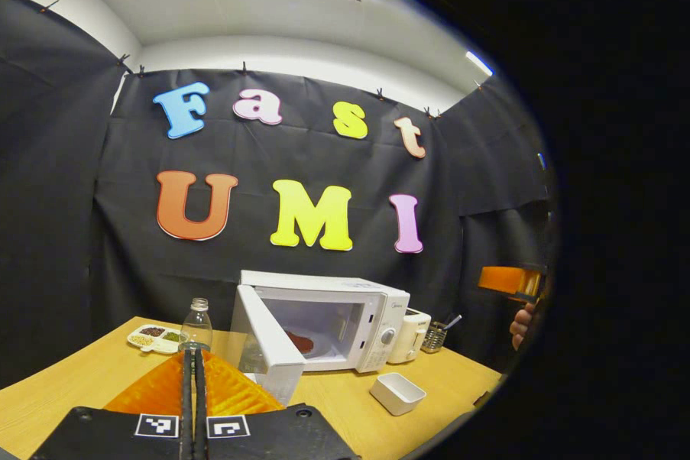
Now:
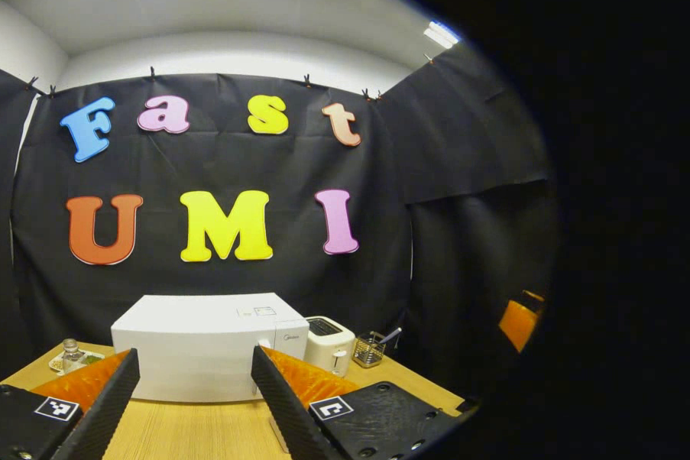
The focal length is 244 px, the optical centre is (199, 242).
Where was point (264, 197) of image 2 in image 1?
[346, 193]
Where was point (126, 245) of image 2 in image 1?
[218, 222]
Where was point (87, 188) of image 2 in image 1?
[179, 164]
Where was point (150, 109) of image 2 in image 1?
[245, 99]
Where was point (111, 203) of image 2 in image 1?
[205, 180]
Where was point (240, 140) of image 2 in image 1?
[326, 140]
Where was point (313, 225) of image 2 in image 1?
[386, 225]
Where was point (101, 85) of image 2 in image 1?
[193, 71]
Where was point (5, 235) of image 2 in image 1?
[85, 200]
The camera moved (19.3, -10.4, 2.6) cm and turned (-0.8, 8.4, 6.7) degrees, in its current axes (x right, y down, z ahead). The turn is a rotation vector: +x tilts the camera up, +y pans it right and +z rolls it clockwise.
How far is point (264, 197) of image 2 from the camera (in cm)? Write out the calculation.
In image 1: (346, 193)
Lens distortion: too large to triangulate
Depth by eye ≈ 88.2 cm
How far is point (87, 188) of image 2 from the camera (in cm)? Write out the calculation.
In image 1: (179, 164)
Lens distortion: too large to triangulate
Depth by eye ≈ 85.7 cm
